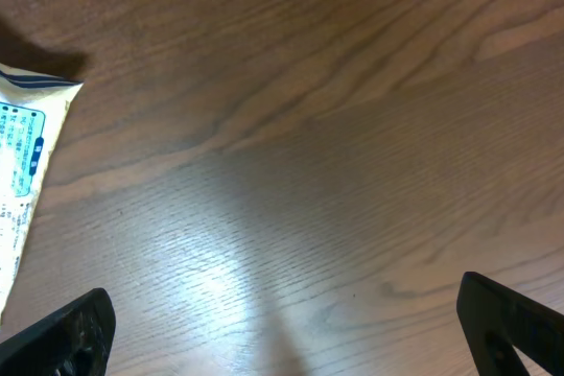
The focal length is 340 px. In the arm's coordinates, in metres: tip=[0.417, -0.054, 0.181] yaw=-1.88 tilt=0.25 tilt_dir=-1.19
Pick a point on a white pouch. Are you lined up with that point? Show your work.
White pouch: pixel (5, 102)
Where the gripper would land: (232, 168)
Error right in the image ≈ -0.132 m
Error up in the image ≈ 0.053 m
Image right, in the arm's axes = (cos(yaw), sin(yaw)) = (cos(-1.88), sin(-1.88)) = (-0.304, -0.953)
Image up, in the arm's axes = (-sin(yaw), cos(yaw)) = (0.953, -0.304)
Move = error right * image right + error up * image up = -0.132 * (-0.304, -0.953) + 0.053 * (0.953, -0.304) = (0.091, 0.110) m
New position = tip + move = (0.417, -0.054) + (0.091, 0.110) = (0.508, 0.056) m
Distance to move = sqrt(0.091^2 + 0.110^2) = 0.143 m
Lined up (within 0.02 m)? 0.143 >= 0.02, so no
